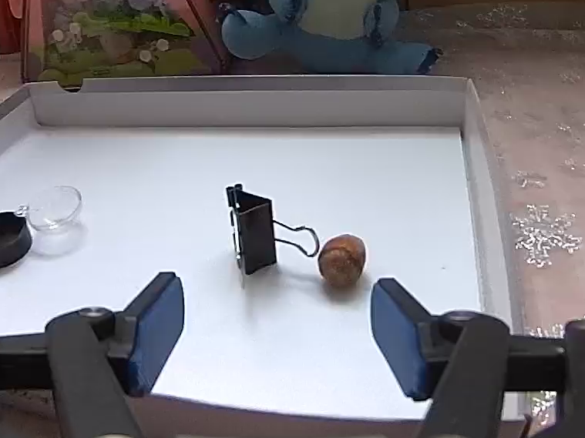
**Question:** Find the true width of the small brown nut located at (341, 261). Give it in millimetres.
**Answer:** 19 mm

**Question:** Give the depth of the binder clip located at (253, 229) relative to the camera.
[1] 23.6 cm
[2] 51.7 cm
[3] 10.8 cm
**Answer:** 1

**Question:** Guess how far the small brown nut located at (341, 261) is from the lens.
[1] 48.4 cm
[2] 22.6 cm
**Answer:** 2

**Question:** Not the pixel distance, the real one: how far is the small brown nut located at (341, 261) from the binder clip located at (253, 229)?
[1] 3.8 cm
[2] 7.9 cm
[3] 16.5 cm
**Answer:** 1

